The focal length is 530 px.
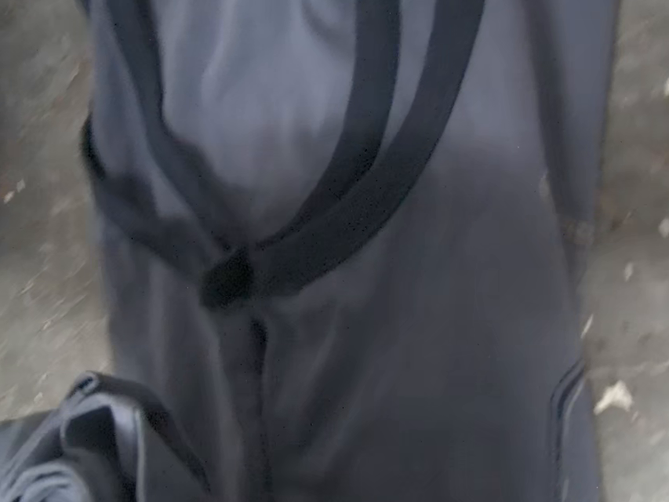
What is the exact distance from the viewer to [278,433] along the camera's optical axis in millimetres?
222

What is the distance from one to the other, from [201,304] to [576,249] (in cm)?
15.6

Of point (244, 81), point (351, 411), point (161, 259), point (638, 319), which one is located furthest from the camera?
point (161, 259)

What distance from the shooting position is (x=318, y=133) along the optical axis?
21.8 centimetres

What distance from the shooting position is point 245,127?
0.239 meters

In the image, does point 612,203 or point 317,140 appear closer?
point 612,203

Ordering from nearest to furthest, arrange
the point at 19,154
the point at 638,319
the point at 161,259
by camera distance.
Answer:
the point at 638,319 < the point at 161,259 < the point at 19,154

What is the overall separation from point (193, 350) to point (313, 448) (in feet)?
0.239

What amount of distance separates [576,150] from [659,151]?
24mm

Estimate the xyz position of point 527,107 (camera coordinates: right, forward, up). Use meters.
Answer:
(0.063, 0.171, 0.043)

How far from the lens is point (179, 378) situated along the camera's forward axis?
0.251m

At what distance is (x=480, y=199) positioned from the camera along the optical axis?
17.8 centimetres

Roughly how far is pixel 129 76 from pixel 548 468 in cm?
23.9

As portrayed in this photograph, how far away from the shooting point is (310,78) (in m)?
0.221

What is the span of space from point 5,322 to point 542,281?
334 mm

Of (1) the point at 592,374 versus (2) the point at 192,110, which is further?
(2) the point at 192,110

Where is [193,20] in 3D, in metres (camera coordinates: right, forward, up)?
(-0.057, 0.255, 0.089)

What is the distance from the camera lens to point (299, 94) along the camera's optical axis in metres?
0.224

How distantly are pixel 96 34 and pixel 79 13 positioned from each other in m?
0.029

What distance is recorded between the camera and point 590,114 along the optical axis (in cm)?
15.9

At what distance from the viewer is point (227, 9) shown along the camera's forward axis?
24.4 cm

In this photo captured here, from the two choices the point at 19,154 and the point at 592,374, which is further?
the point at 19,154

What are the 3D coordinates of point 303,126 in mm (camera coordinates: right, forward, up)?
(-10, 223, 44)
